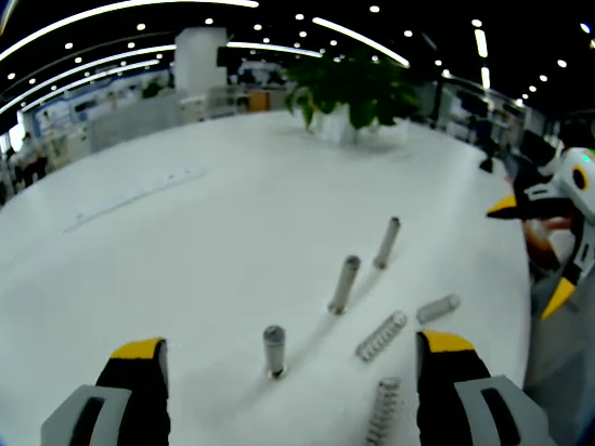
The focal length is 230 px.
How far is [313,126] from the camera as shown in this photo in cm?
66.4

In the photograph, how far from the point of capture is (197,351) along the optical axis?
0.471 ft

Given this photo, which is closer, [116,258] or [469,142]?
[116,258]

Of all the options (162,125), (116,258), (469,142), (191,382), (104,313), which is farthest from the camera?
(469,142)

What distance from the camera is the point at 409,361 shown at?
0.476 feet

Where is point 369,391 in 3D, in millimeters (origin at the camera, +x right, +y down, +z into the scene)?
(53, 119, 127)

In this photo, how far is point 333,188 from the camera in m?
0.380

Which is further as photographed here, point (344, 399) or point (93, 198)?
point (93, 198)

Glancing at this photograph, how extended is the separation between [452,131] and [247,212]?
16.814 feet

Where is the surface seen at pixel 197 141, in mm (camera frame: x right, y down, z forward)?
(-295, -248, 613)

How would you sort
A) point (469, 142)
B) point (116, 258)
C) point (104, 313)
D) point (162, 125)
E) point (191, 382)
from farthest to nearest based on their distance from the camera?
point (469, 142)
point (162, 125)
point (116, 258)
point (104, 313)
point (191, 382)

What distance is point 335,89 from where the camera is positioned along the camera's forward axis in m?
0.513

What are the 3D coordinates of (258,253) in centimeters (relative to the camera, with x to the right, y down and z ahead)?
(-4.1, 3.3, 24.1)

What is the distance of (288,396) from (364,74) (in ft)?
2.044

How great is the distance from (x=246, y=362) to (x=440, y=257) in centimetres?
25.4

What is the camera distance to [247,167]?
441 mm

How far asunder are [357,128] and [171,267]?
0.532 meters

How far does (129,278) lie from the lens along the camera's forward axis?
190mm

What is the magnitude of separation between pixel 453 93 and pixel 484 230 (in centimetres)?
519.9

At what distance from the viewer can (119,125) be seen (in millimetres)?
650

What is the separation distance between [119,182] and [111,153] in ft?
1.252

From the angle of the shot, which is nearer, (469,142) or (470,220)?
(470,220)

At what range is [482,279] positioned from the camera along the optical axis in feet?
0.717
